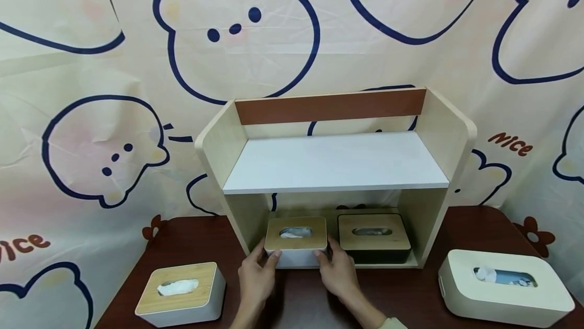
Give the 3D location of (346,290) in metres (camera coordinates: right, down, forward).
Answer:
(0.095, 0.243, 0.423)

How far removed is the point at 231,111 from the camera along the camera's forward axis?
0.507 meters

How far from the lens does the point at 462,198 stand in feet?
2.206

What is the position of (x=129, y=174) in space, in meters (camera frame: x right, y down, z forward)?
(-0.381, 0.026, 0.613)

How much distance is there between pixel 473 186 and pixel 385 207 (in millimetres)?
240

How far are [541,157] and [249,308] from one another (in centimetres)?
74.1

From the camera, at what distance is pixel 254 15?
0.435 metres

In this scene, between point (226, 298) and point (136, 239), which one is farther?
point (136, 239)

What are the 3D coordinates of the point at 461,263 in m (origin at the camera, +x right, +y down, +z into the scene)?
(0.329, 0.212, 0.459)

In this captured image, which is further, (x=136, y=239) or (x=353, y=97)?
(x=136, y=239)

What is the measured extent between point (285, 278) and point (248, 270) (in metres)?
0.133

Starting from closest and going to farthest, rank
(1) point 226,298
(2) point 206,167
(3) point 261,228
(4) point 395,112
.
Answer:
(2) point 206,167 → (4) point 395,112 → (1) point 226,298 → (3) point 261,228

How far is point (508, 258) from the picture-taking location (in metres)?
0.453

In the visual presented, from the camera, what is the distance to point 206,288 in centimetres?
49.1

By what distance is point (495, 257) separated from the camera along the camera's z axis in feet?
1.501

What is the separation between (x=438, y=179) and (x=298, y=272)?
387 mm

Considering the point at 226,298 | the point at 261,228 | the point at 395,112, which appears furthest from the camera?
the point at 261,228

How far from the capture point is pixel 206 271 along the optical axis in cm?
51.9

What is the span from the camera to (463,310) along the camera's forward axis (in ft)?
1.412

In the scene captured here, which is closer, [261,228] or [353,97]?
[353,97]

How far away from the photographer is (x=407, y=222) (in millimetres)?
620

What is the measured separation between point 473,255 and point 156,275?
64.3 cm

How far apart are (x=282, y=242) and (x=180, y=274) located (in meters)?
0.219
